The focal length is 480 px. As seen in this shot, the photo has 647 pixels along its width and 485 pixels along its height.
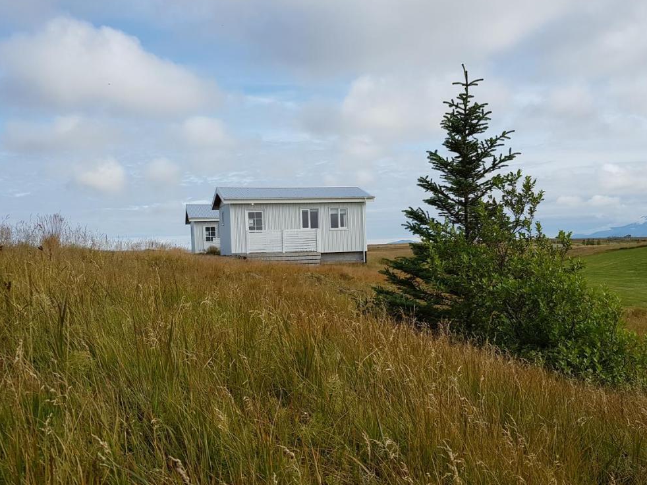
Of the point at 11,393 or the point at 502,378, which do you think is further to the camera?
the point at 502,378

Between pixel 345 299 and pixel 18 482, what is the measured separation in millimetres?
7438

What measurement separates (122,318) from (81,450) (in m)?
2.25

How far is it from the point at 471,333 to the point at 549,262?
1778 mm

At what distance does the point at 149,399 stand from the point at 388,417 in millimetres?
1498

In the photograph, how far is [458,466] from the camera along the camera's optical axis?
263 cm

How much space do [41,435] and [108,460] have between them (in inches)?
17.7

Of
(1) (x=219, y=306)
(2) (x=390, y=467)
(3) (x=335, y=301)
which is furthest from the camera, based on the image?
(3) (x=335, y=301)

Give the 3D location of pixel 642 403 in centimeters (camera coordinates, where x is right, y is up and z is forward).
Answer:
(312, -158, 471)

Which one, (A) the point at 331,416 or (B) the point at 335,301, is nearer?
(A) the point at 331,416

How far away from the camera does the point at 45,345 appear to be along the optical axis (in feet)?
11.6

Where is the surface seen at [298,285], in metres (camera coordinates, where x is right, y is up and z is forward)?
(-0.62, -1.10, 11.97)

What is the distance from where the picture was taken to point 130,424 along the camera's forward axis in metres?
2.60

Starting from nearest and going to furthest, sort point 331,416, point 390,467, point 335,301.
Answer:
point 390,467
point 331,416
point 335,301

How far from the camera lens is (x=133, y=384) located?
3.05 meters

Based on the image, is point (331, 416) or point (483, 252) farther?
point (483, 252)

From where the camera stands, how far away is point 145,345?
3490 millimetres

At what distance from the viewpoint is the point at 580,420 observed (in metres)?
3.68

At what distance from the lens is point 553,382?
518cm

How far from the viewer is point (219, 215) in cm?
3652

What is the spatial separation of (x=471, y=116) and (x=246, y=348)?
790 cm

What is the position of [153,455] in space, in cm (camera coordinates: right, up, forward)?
(-88, -111, 243)

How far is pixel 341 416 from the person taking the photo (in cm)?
302
